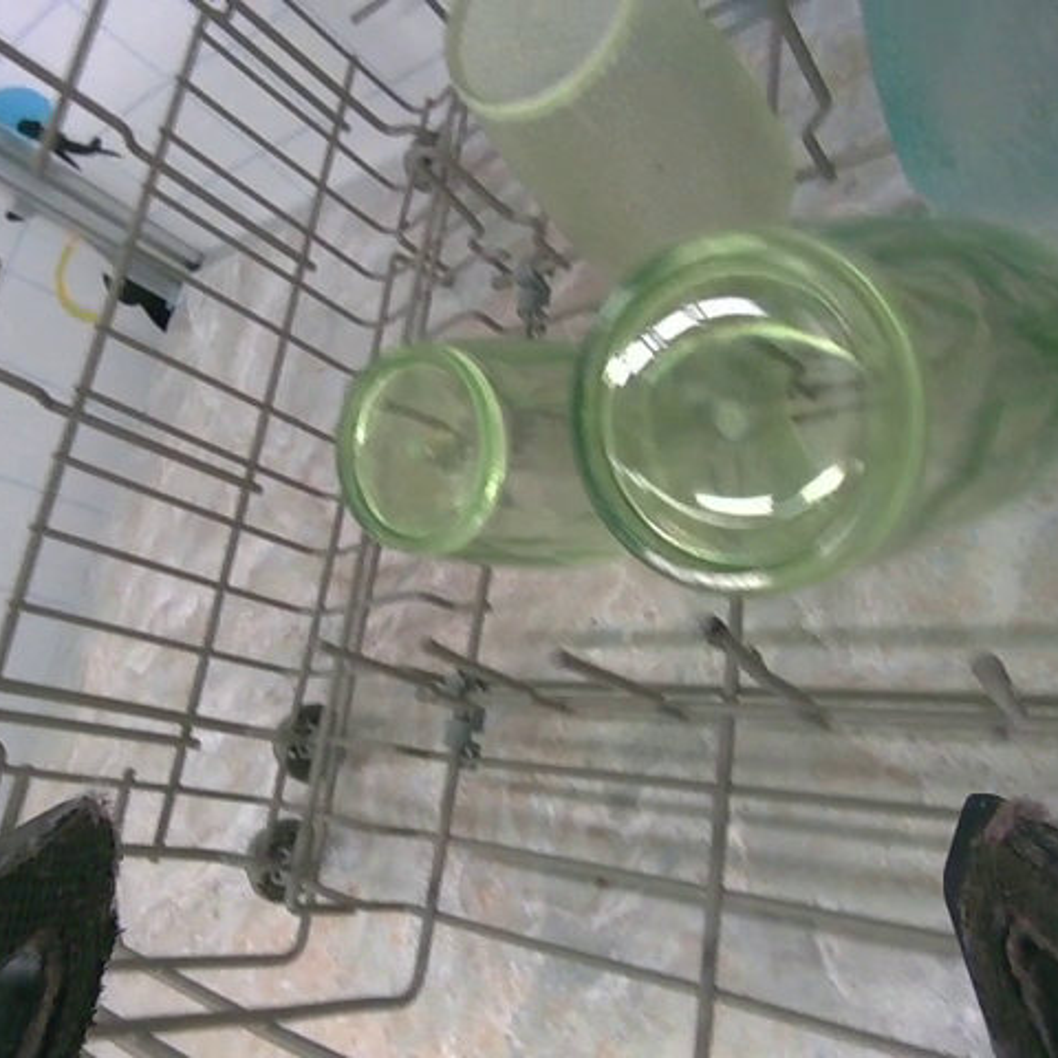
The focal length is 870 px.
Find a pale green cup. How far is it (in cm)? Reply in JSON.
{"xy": [624, 113], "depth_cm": 22.7}
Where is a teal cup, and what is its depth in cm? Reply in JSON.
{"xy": [1021, 91], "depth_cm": 18.8}
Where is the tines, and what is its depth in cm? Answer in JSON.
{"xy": [618, 682], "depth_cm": 31.9}
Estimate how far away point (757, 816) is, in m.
0.275
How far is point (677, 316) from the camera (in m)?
0.142
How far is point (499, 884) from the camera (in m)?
0.329
